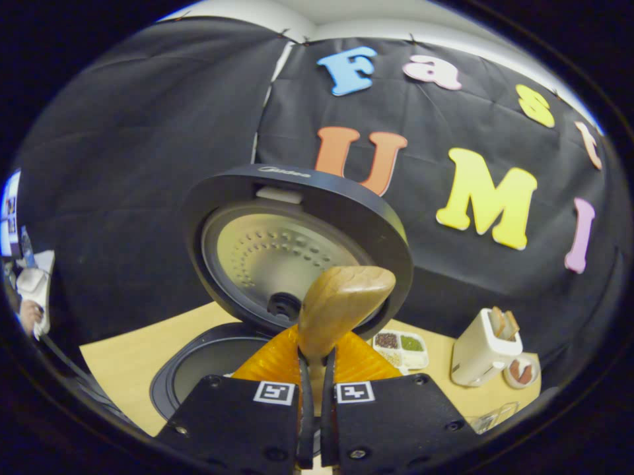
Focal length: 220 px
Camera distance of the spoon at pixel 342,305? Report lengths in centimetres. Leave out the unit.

7.8

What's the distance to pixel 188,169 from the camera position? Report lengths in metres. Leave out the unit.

0.657

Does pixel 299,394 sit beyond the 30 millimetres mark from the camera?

yes

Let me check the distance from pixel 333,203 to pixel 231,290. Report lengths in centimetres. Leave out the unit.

16.9

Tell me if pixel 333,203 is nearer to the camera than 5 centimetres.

no

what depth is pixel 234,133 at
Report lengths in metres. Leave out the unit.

0.638

